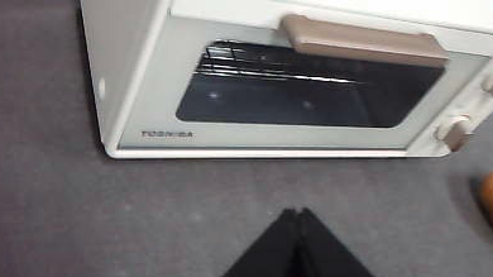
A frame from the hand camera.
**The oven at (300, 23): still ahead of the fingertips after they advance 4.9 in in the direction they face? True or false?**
True

